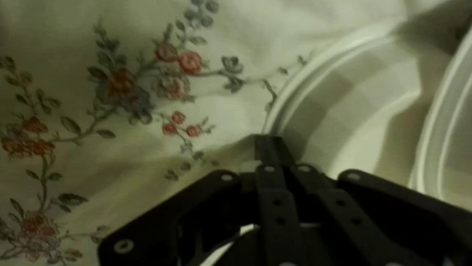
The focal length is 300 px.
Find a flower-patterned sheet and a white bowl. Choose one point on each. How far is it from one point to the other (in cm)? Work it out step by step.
Flower-patterned sheet: at (123, 65), depth: about 14.0 cm
White bowl: at (348, 113), depth: about 14.5 cm
Gap in the image plane: about 10.8 cm
Depth gap = 14.5 - 14.0 = 0.5 cm
Straight-line distance = sqrt(gap in the image plane^2 + depth gap^2) = sqrt(10.8^2 + 0.5^2) = 10.8 cm
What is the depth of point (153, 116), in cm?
15.4
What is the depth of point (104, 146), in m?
0.158
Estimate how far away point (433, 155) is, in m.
0.149
